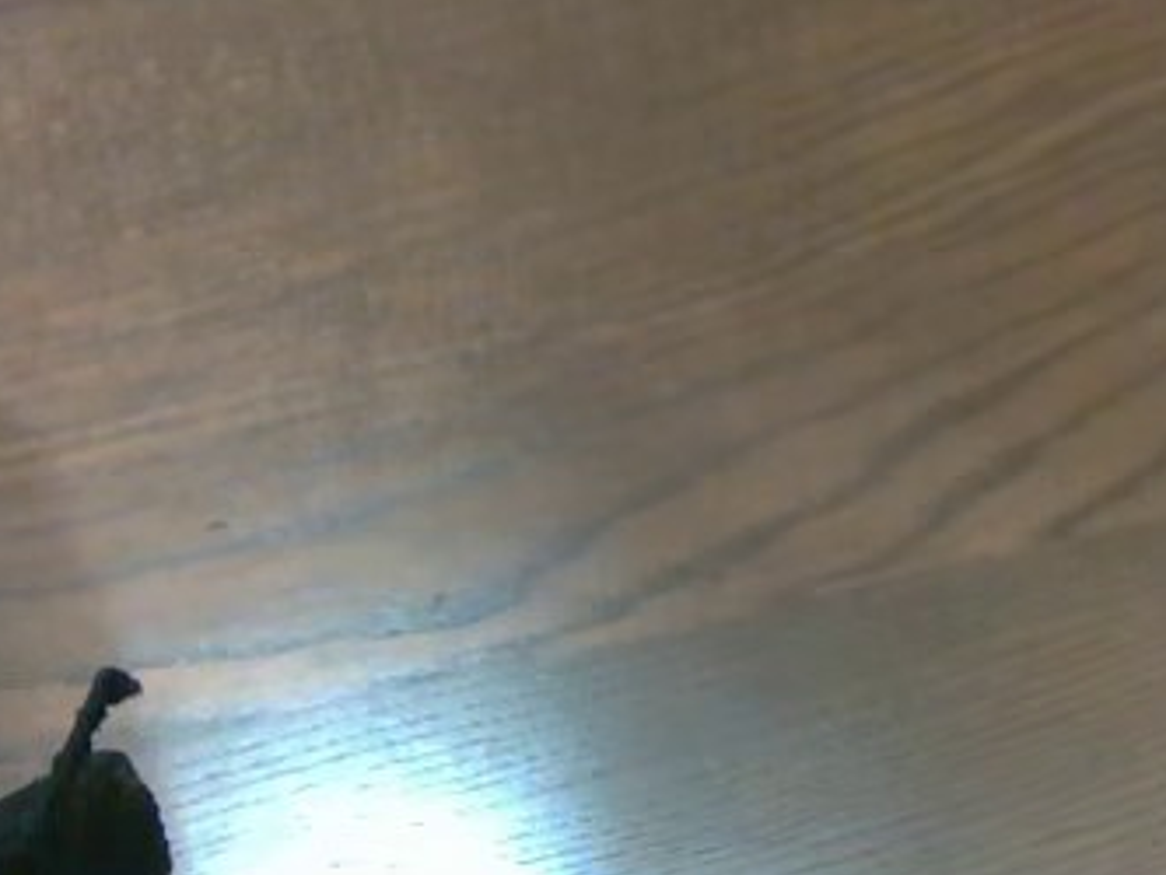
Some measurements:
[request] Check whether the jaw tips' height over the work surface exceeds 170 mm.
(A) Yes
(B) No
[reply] (A)
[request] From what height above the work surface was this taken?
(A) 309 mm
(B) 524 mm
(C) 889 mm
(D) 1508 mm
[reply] (A)
